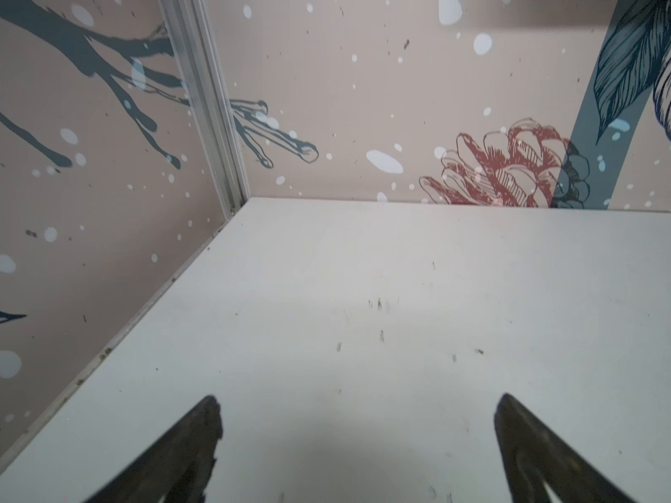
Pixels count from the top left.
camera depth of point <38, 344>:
27.3 cm
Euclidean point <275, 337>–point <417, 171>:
34.2 cm
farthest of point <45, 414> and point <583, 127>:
Point <583, 127>
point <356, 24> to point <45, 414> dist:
52.7 cm
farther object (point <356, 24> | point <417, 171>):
Point <417, 171>
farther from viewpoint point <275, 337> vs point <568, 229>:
Point <568, 229>
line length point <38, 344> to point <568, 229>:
60.0 cm
